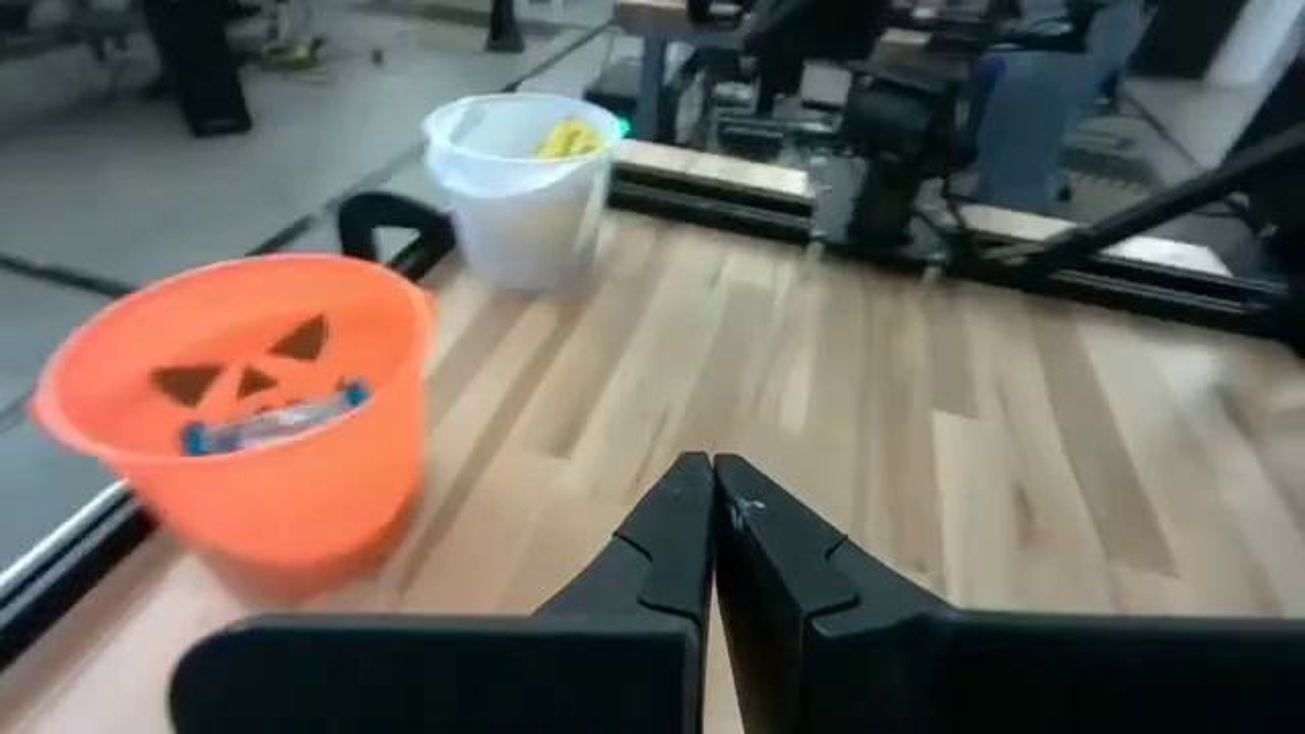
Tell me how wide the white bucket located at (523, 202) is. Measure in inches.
4.8 in.
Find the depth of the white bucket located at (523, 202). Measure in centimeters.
47.4 cm.
